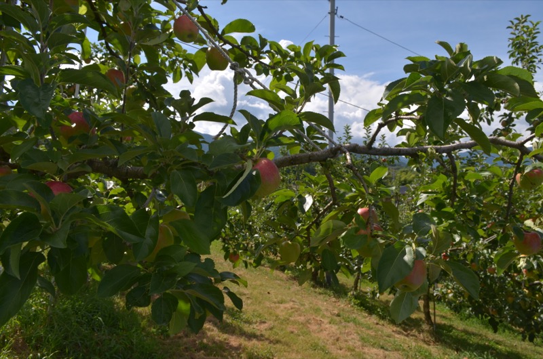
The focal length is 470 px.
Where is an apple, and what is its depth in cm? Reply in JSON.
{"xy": [267, 177], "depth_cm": 82.8}
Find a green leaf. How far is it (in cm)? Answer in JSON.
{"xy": [87, 79], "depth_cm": 86.6}
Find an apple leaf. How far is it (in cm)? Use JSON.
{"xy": [394, 265], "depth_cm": 79.1}
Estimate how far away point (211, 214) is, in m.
0.83
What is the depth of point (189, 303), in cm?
93.1
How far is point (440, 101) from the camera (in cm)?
83.2
